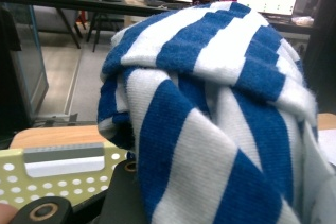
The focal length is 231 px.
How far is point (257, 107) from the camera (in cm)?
6.5
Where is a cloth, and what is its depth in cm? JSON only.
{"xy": [217, 132], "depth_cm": 5.8}
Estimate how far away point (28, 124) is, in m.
1.30
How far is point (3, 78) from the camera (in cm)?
109.3
